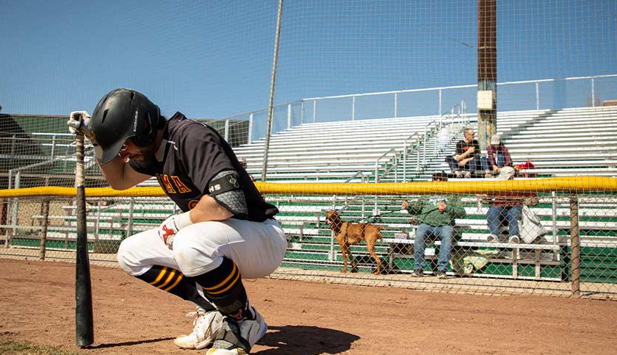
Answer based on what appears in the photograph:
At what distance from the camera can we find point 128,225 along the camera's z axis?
9.78m

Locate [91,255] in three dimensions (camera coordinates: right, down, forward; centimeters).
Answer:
(-406, 146, 984)

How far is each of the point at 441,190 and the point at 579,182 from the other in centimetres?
139

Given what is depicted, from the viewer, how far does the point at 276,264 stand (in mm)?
3128

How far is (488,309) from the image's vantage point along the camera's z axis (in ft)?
15.5

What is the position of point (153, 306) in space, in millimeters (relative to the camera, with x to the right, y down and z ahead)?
(-1304, 1084, 4453)

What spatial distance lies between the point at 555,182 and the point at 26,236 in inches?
414

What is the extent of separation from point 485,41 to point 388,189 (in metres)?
4.51

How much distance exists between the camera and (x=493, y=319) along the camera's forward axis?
4229mm

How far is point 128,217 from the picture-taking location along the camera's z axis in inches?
425

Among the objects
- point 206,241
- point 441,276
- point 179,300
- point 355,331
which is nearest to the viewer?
point 206,241

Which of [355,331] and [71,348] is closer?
[71,348]

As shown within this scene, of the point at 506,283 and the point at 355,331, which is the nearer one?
the point at 355,331

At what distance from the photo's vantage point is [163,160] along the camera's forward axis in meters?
2.91

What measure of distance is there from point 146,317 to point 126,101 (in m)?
1.87

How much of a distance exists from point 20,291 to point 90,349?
2500 millimetres

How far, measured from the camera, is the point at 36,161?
14.6 m

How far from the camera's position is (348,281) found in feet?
22.7

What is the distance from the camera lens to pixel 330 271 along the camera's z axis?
7967mm

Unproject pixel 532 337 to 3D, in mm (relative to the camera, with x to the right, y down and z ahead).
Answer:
(1493, 1069, 3577)

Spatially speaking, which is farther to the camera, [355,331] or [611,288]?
[611,288]

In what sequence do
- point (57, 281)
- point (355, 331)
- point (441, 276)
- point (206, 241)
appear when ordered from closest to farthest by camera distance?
point (206, 241) < point (355, 331) < point (57, 281) < point (441, 276)

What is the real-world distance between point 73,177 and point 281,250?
12.0m
